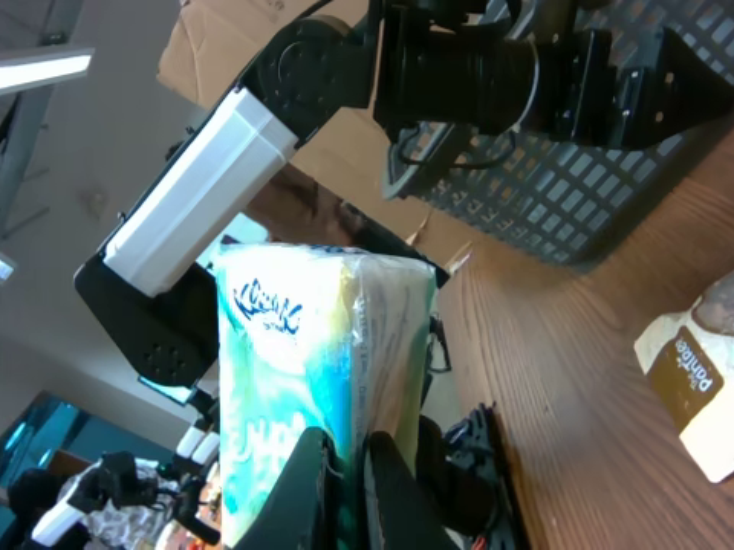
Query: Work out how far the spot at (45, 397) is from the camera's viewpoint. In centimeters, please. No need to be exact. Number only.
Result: 398
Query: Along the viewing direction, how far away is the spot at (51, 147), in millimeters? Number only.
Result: 3255
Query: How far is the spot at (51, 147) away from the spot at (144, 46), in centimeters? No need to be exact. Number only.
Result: 93
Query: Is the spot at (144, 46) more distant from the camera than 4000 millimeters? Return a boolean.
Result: False
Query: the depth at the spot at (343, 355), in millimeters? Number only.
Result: 89
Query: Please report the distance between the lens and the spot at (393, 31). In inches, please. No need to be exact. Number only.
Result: 12
